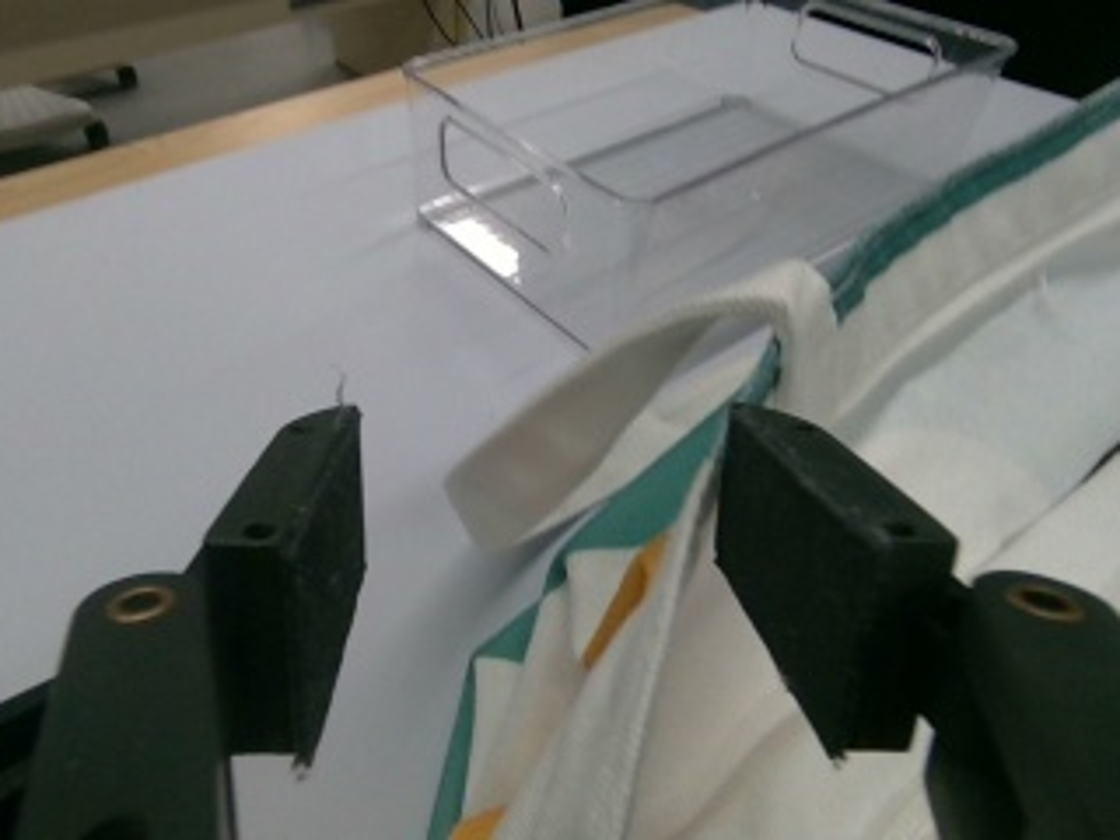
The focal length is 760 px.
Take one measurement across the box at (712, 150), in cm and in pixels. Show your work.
Real span ≈ 28.5 cm
Edges: (425, 222), (992, 80)
Span in the image = √((992 - 425)² + (222 - 80)²) = 585 px
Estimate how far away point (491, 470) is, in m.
0.21
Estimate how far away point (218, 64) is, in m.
2.03
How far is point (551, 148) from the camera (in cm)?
45.2
